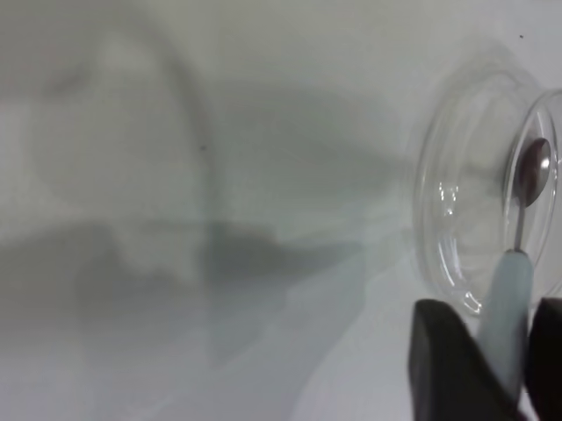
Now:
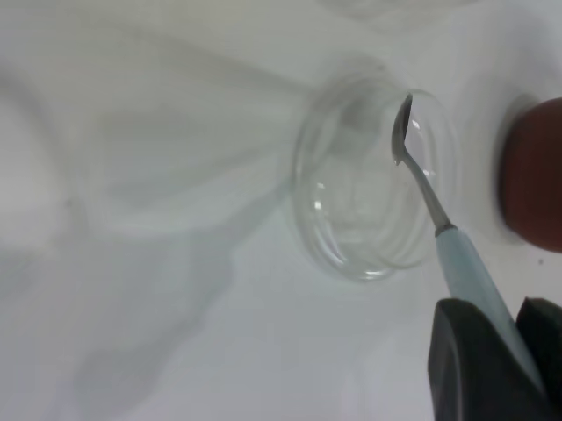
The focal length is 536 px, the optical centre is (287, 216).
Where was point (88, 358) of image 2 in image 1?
[195, 352]
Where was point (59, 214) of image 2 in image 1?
[184, 163]
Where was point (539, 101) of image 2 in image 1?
out of view
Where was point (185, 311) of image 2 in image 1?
[302, 303]
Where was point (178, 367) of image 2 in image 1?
[287, 372]
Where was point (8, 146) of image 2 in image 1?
[135, 63]
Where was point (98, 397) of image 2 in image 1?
[201, 404]
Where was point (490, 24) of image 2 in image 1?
out of view
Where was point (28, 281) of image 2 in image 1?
[140, 247]
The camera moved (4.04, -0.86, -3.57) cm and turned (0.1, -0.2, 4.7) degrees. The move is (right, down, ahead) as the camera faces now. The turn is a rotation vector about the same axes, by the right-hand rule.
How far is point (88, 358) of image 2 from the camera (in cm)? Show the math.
Same point in image 1: (195, 352)
Lens distortion: small
Corrected for the turn = (195, 352) rotated by (-0.1, 0.2, -4.7) degrees = (208, 360)
Disparity in x = 208 - 88 = 120 px
Pixels from centre = 208 - 287 = -79 px
Depth = (focal length * move right - pixels from centre * move ahead) / disparity = (536 * 4.04 - (-79) * (-3.57)) / 120 = (2165.44 - 282.03) / 120 = 1883.41 / 120 = 15.7 cm
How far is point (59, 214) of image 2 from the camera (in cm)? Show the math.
Same point in image 1: (184, 163)
Lens distortion: small
Corrected for the turn = (184, 163) rotated by (-0.1, 0.2, -4.7) degrees = (182, 173)
Disparity in x = 182 - 59 = 123 px
Pixels from centre = 182 - 287 = -105 px
Depth = (focal length * move right - pixels from centre * move ahead) / disparity = (536 * 4.04 - (-105) * (-3.57)) / 123 = (2165.44 - 374.85) / 123 = 1790.59 / 123 = 14.6 cm
